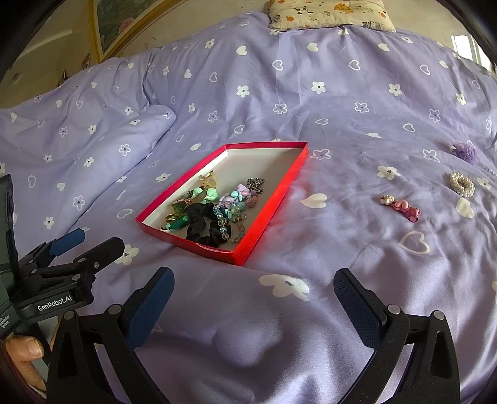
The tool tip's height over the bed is 4.2 cm.
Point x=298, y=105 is 7.7 cm above the bed.
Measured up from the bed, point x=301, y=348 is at 3.2 cm.
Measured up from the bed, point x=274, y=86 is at 14.7 cm.
